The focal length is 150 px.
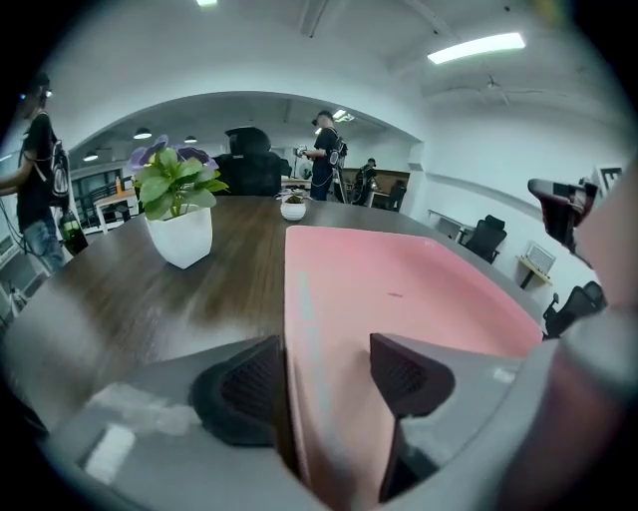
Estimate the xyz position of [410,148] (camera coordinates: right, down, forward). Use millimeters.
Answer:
(2031, -2539, 2689)

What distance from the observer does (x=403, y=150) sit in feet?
9.435

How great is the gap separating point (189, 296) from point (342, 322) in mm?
154

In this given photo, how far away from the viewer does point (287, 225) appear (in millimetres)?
332

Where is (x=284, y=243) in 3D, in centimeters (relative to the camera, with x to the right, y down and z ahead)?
(-6.3, -2.7, 25.2)

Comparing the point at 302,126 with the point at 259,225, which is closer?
the point at 259,225

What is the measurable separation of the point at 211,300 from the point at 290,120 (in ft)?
19.952

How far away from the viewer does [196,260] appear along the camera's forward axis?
0.168 metres

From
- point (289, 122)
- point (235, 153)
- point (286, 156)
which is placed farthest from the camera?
point (286, 156)

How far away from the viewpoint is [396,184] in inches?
115.37

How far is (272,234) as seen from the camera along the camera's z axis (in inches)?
10.95

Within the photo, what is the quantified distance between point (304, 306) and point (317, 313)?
1.4 cm

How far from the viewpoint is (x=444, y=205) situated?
2.337 m

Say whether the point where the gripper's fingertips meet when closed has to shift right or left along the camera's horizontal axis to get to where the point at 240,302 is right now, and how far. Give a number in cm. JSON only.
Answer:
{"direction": "left", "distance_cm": 8.5}

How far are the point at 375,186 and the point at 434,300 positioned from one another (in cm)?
448.4

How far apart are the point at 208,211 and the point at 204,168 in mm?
63

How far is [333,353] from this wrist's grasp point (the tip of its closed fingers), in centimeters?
2.0

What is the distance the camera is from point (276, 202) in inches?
21.34

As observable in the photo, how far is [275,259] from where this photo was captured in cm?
20.3

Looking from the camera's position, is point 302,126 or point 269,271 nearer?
point 269,271

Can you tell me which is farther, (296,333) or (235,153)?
(235,153)

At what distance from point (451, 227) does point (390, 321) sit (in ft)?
10.519

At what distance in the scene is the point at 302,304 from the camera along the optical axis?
0.466 feet

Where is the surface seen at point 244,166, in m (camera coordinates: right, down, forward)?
(-0.469, -0.568, 0.776)

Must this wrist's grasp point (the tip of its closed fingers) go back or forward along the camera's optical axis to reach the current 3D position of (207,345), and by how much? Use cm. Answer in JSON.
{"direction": "back", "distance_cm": 2.2}

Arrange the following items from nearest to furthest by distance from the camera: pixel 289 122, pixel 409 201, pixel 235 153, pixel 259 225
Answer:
pixel 259 225
pixel 235 153
pixel 409 201
pixel 289 122

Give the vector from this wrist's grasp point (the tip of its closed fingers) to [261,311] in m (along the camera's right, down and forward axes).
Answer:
(-0.062, -0.006, 0.016)
